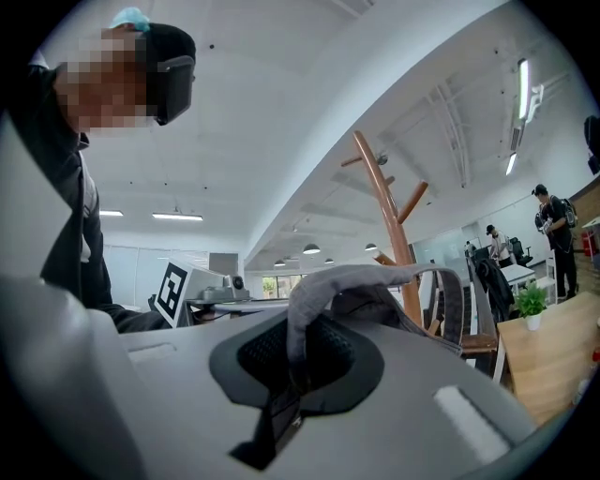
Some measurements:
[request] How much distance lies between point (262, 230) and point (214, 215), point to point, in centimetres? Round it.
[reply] around 272 centimetres
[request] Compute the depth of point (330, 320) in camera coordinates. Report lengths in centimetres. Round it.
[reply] around 8 centimetres
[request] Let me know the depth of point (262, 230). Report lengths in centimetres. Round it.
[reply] around 250 centimetres
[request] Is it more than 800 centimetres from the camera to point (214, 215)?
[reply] no
